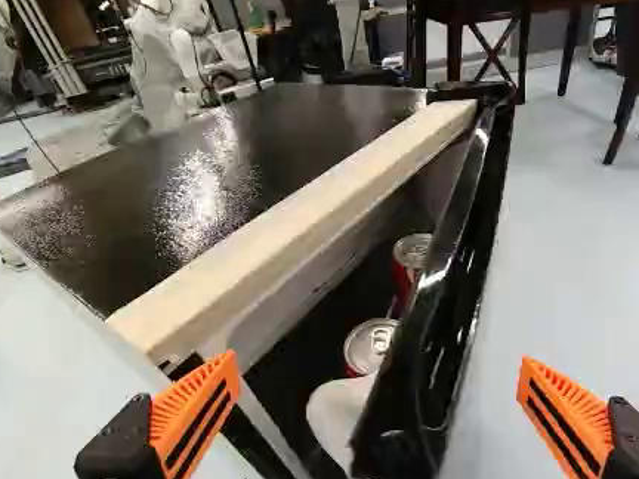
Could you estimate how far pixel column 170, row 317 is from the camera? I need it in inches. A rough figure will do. about 9 inches
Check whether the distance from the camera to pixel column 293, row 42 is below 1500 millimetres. no
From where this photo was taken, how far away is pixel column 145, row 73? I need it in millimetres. about 2995 millimetres
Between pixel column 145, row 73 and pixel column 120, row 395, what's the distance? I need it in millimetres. about 2518 millimetres
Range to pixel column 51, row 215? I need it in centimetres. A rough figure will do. about 39 centimetres
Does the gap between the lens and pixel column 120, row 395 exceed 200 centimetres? no
